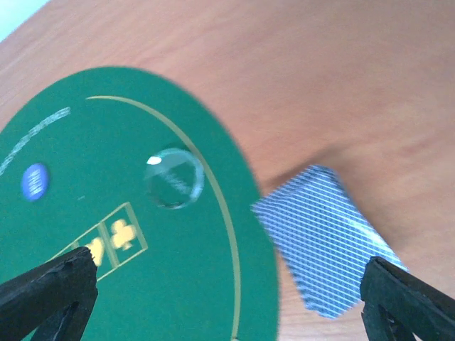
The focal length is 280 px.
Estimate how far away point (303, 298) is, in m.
0.194
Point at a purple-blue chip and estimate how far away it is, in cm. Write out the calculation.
Position in the image: (35, 177)
Edges: (35, 164), (35, 199)
Span in the image = 199 - 164 = 35 px
True span ~ 4.6 cm
Depth = focal length * true span / span in the image = 280 * 4.6 / 35 = 36.8 cm
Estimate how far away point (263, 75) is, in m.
0.257
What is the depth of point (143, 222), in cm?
28.7
